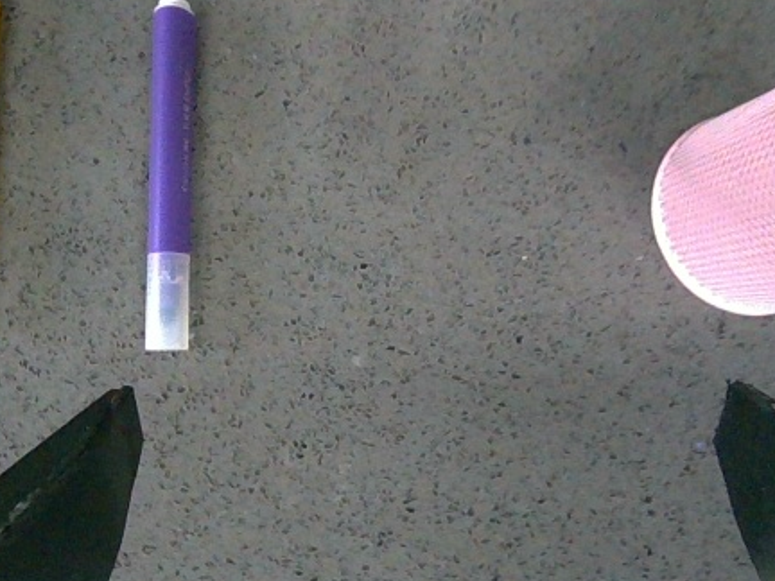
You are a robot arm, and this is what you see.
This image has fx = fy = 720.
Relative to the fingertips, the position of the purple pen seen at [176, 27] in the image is higher.
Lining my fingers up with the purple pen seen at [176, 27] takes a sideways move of 74 millimetres left.
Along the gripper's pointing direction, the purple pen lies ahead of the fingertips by 197 millimetres.
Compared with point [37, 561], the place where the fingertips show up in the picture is higher.
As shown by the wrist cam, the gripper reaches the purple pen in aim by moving up.
